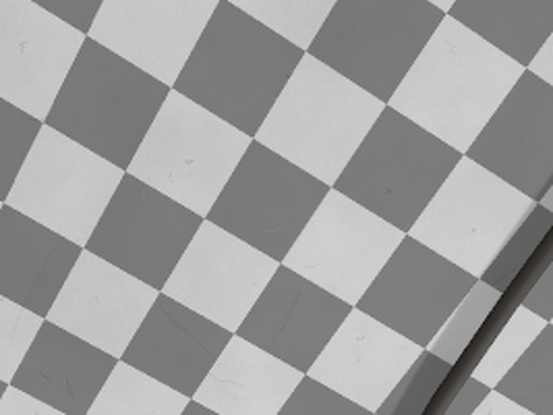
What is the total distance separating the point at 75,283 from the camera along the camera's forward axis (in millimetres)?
202

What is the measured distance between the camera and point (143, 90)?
0.193 metres

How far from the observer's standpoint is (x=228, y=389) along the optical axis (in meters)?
0.213

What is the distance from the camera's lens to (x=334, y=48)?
0.196 metres
